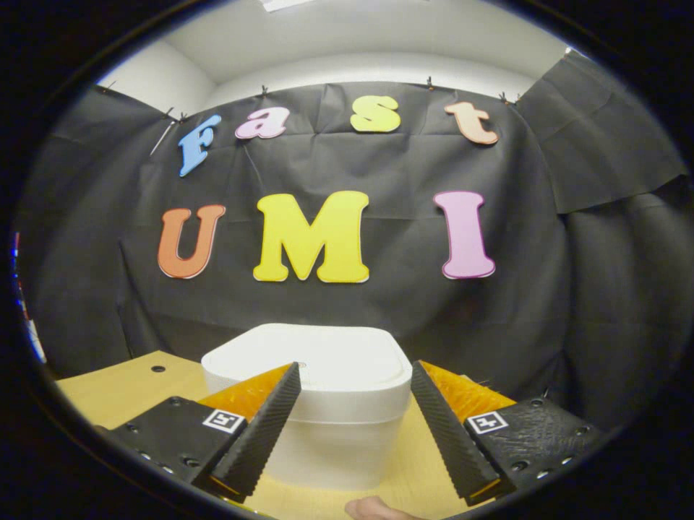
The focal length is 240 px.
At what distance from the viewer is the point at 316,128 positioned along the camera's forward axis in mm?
742

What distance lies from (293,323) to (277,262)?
21.1 cm

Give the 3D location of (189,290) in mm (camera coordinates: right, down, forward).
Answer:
(-544, 114, 655)

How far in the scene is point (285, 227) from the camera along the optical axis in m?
0.68

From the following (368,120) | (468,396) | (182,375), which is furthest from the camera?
(368,120)

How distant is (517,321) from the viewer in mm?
567

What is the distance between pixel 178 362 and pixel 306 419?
0.78m

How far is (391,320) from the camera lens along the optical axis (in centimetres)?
61.8

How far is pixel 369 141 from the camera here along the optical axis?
710 millimetres

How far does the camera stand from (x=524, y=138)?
60.8 centimetres

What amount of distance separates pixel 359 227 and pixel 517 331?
0.64 m

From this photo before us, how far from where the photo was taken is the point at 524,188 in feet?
1.96

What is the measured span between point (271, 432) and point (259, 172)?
827 mm

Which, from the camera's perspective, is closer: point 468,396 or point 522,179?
point 468,396

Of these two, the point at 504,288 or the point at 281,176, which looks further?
the point at 281,176

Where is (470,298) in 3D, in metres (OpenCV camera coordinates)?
(0.357, 0.126, 0.594)

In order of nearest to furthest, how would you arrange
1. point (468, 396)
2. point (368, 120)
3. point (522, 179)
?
point (468, 396) → point (522, 179) → point (368, 120)

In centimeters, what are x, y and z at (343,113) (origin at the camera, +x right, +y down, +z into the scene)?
(-2.2, -65.9, 74.2)

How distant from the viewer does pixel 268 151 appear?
0.73m

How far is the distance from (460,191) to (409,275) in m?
0.34

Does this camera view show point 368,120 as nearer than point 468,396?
No

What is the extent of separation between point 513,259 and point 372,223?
46.7 centimetres

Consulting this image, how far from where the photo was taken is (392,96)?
738mm
